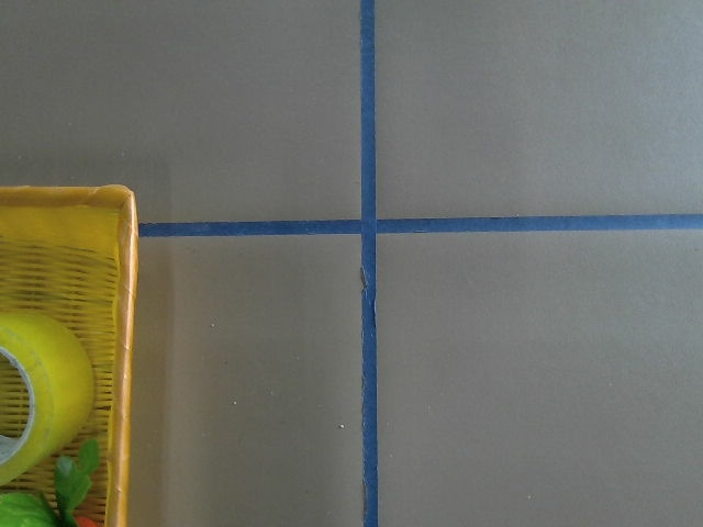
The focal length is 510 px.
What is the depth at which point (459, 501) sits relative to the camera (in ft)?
1.159

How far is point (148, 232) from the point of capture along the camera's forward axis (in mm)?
371

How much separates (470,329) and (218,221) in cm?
19.7

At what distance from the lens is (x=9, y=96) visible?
38.1 centimetres

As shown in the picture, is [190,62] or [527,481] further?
[190,62]

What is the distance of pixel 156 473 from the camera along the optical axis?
365 mm

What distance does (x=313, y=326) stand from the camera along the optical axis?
14.27 inches

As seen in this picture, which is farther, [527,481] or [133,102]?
[133,102]

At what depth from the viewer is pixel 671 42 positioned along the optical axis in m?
0.355

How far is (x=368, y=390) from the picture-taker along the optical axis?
359 millimetres

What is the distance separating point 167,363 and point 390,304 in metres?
0.166

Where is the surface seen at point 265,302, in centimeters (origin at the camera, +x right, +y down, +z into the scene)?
(-6.3, 2.9, 36.5)

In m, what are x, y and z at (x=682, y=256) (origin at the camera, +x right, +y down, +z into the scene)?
(0.228, -0.004, 0.350)

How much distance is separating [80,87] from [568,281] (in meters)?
0.382

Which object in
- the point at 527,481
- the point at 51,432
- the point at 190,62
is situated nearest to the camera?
the point at 51,432

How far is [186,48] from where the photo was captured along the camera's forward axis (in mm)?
375

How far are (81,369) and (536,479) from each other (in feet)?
1.063

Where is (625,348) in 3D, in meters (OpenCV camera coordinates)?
(0.188, 0.060, 0.351)

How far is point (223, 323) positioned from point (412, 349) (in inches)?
5.37

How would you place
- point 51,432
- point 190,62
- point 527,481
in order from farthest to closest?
point 190,62 > point 527,481 > point 51,432

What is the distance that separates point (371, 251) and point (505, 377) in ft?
0.420

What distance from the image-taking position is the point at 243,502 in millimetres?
361
